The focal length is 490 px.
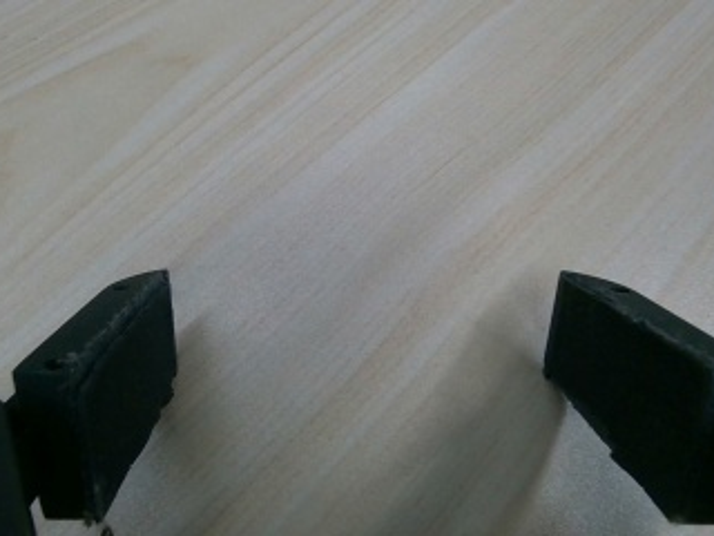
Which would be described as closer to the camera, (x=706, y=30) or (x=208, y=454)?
(x=208, y=454)

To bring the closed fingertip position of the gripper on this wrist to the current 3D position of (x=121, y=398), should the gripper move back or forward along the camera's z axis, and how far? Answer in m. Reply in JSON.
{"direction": "back", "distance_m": 0.045}

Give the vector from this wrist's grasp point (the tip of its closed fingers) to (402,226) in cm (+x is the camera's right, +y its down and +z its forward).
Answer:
(1.0, -1.8, 0.7)

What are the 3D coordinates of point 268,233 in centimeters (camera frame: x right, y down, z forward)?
(-2.2, -0.8, 11.7)

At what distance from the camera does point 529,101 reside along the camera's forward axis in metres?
0.139

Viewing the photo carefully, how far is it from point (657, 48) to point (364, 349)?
5.06 inches

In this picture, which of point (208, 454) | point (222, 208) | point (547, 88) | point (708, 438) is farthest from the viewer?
point (547, 88)

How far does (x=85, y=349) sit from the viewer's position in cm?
6.2

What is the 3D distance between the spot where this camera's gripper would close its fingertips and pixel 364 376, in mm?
18

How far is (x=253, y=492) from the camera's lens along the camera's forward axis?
0.310ft

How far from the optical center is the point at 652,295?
0.389 feet

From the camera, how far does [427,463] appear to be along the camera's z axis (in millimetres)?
100

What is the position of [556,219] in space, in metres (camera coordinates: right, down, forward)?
(0.049, -0.012, 0.125)

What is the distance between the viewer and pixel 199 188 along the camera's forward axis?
0.120m

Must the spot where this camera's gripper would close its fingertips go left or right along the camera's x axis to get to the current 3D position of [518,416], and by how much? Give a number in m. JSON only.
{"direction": "right", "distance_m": 0.033}

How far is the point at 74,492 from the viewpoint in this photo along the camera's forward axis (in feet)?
0.199

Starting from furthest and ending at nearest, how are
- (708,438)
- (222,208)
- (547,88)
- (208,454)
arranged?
1. (547,88)
2. (222,208)
3. (208,454)
4. (708,438)

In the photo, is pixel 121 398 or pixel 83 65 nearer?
pixel 121 398

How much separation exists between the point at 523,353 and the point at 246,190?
0.250 feet

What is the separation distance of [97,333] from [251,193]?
0.206ft

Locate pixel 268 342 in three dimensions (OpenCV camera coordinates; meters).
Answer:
(-0.020, 0.017, 0.107)

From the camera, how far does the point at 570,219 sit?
12.5cm

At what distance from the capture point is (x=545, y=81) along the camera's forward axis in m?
0.143

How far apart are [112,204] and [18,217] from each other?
2.3 centimetres

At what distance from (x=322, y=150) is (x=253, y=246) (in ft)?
0.107
